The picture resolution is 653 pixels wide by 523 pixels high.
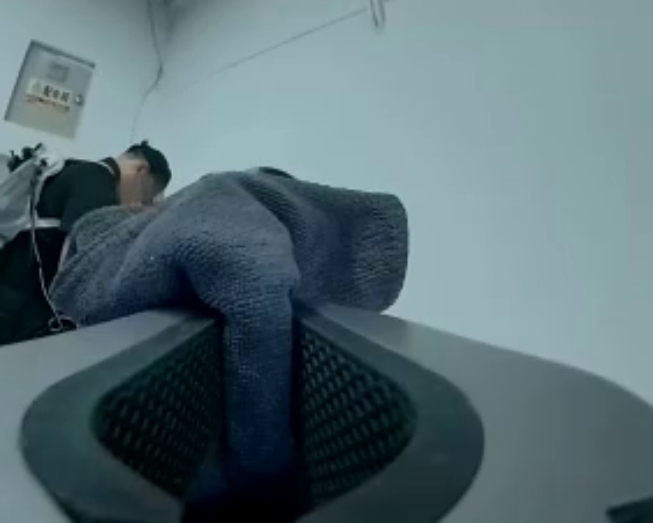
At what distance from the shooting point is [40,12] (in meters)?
1.32

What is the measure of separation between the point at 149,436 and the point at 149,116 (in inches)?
97.44

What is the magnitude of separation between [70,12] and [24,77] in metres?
0.57

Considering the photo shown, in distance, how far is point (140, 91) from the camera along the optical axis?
200.9 cm

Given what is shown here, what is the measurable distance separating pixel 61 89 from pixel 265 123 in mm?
1461

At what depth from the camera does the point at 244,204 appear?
0.10 metres

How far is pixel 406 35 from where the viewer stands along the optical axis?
105.0 centimetres

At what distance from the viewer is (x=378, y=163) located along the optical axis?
113.7 centimetres

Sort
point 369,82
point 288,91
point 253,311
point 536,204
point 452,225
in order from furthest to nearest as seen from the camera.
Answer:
point 288,91 > point 369,82 > point 452,225 > point 536,204 > point 253,311

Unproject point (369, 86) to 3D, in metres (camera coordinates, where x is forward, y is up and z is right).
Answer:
(1.145, 0.601, 0.173)

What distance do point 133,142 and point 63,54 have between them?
30.42 inches

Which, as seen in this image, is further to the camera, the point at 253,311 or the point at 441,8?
the point at 441,8

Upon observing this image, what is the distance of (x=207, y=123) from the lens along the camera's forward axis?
1.68m

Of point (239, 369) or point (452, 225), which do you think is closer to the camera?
point (239, 369)

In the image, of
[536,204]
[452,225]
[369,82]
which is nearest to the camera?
[536,204]

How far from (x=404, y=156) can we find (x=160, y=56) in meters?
2.06

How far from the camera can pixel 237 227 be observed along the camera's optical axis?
9.9 centimetres

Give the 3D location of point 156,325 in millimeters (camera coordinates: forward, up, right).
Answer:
(88, -19, -43)

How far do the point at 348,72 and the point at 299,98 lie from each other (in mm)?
241

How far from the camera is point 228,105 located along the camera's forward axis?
5.202 ft

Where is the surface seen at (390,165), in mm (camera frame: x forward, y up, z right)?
(1112, 297, 211)

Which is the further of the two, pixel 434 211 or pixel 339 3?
pixel 339 3

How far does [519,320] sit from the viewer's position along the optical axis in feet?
2.98
